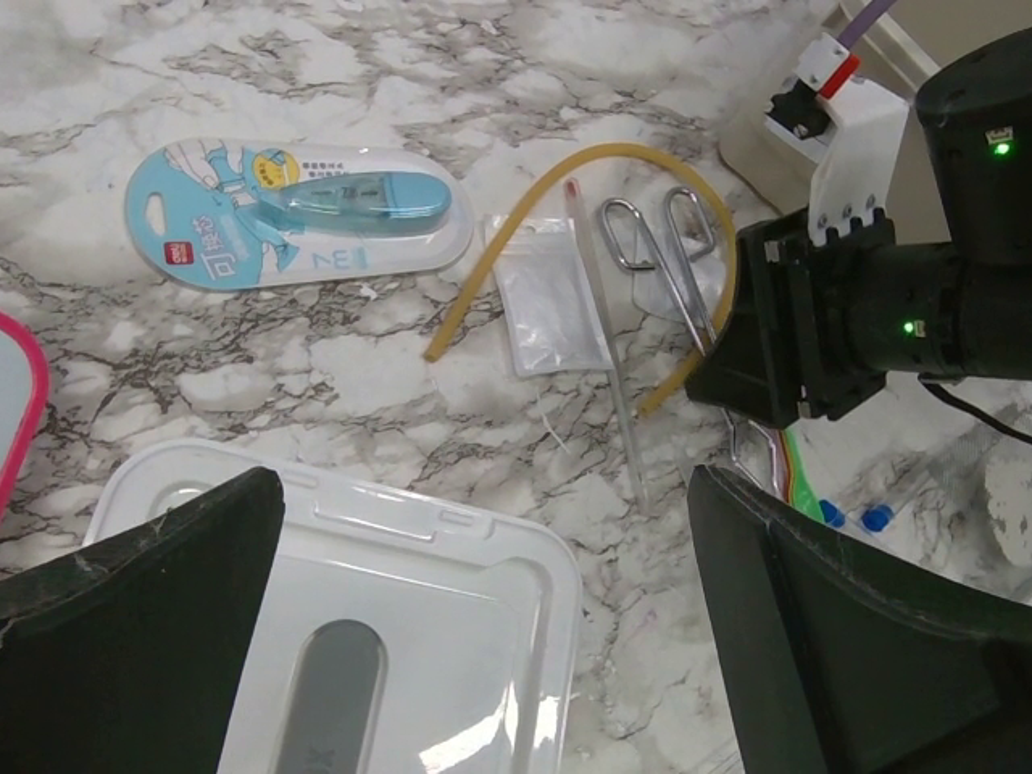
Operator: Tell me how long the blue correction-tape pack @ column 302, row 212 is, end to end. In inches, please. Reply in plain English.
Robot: Measured end to end, the blue correction-tape pack @ column 302, row 212 is approximately 6.6 in.
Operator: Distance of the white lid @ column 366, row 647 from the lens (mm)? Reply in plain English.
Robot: The white lid @ column 366, row 647 sits 293 mm from the camera.
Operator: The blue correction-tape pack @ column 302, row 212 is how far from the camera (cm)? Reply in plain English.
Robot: Along the camera's viewing axis, the blue correction-tape pack @ column 302, row 212 is 33.5 cm out.
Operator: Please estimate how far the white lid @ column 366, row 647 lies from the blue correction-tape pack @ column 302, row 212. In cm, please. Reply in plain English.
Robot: The distance from the white lid @ column 366, row 647 to the blue correction-tape pack @ column 302, row 212 is 20.3 cm.
